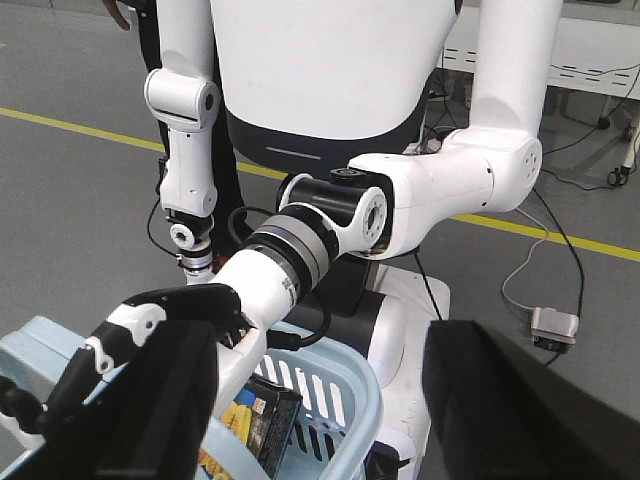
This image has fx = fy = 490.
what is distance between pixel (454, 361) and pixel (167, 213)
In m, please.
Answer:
That's roughly 0.86 m.
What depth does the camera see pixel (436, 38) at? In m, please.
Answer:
Pixel (436, 38) sits about 0.57 m away.
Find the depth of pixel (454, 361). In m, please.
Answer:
Around 0.10 m.
